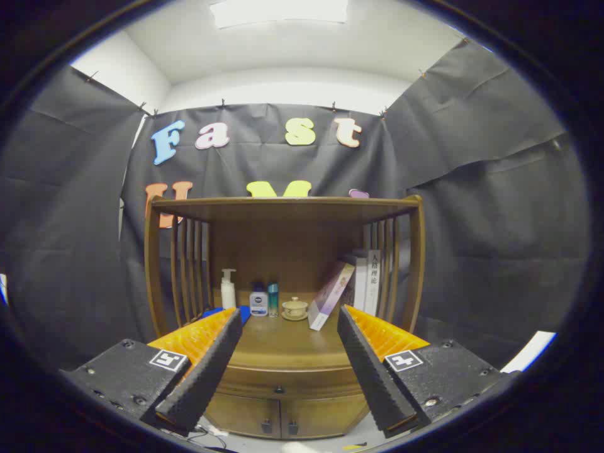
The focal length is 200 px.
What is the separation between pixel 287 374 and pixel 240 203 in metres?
0.403

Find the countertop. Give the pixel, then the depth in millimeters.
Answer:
[284, 343], 446 millimeters

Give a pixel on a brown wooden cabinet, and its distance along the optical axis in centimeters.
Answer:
(287, 378), 30.3 centimeters

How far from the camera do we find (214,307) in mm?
646

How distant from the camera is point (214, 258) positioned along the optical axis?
0.767 m

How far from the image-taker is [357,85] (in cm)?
130.2

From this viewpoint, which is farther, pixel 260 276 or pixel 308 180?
pixel 308 180

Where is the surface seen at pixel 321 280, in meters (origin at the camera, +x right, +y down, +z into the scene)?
(0.080, 0.255, 0.802)

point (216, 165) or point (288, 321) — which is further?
point (216, 165)

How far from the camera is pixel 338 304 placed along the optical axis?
697 mm

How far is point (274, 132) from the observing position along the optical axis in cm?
115.4

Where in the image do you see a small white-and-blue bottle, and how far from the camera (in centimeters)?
(258,303), 64.6 centimeters

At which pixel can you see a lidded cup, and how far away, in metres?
(294, 308), 0.630 metres

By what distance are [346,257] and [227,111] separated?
1322 mm

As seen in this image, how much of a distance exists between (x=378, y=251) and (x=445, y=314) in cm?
73.7

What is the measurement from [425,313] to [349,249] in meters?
0.681

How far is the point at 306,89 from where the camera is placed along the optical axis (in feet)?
4.068

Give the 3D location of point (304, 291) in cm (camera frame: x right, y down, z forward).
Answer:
(1.4, 30.7, 79.7)

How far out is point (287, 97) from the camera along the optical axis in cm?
120.6

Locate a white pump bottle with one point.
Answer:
(228, 289)

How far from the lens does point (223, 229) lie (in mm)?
798

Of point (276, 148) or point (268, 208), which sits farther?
point (276, 148)
